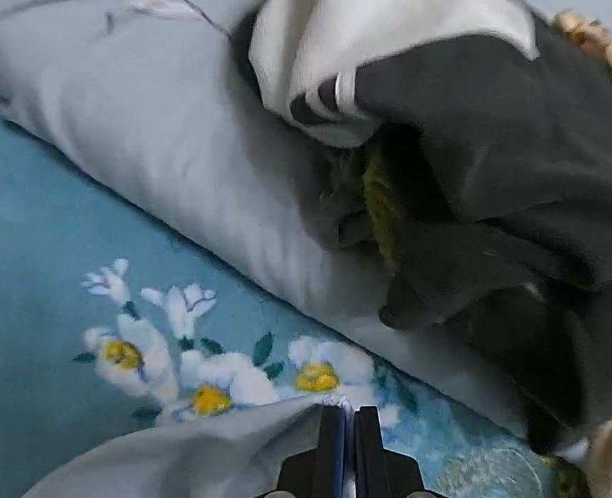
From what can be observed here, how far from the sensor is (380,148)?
7.63 inches

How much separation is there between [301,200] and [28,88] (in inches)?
7.49

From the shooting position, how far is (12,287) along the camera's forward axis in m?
0.23

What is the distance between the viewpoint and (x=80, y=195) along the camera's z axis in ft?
0.86

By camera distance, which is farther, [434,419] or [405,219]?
[434,419]

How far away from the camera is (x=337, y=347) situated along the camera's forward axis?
0.29 metres

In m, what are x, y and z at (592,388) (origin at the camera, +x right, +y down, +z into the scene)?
(0.144, 0.067, 0.171)

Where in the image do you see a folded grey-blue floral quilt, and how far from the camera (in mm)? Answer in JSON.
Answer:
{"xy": [142, 46], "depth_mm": 236}

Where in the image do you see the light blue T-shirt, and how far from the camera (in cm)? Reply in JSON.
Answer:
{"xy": [114, 497], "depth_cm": 14.2}

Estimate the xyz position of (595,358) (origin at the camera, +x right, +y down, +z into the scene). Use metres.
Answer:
(0.143, 0.051, 0.171)

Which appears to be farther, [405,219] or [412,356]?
[412,356]

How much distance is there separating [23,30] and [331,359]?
0.31 m

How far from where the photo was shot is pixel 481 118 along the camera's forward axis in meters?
0.16

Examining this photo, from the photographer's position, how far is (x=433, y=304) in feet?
0.67

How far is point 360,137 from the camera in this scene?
199mm

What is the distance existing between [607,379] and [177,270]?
10.37 inches

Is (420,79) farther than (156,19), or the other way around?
(156,19)

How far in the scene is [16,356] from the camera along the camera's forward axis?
8.79 inches

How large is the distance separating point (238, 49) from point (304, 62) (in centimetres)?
8.7
